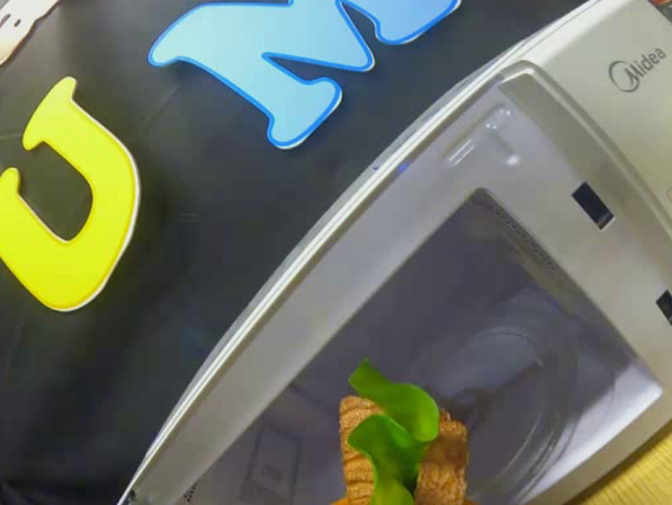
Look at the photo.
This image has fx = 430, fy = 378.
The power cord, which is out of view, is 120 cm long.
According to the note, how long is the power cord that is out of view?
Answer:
120 cm
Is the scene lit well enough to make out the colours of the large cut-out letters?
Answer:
Yes, the lighting is good enough to see the letters' colours clearly.
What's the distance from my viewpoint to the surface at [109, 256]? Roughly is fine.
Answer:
About 0.51 metres
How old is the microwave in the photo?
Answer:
The photo can't tell us how old the microwave is.
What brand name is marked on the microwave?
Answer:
Midea
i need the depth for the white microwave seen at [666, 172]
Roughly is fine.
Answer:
About 0.12 metres
